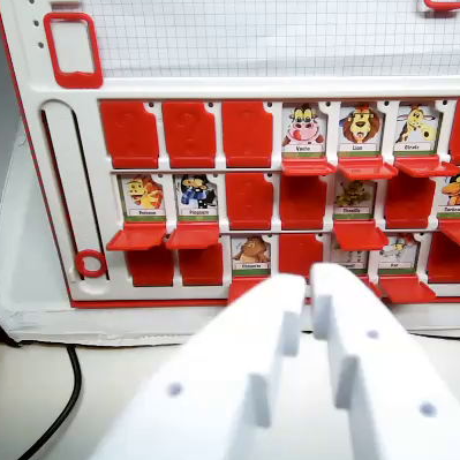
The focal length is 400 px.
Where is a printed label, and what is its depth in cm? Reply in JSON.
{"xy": [141, 193], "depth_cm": 24.4}
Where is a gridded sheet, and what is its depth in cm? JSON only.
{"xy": [164, 25], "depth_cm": 20.1}
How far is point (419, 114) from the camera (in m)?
0.228
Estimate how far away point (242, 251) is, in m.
0.262
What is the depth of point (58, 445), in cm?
25.5
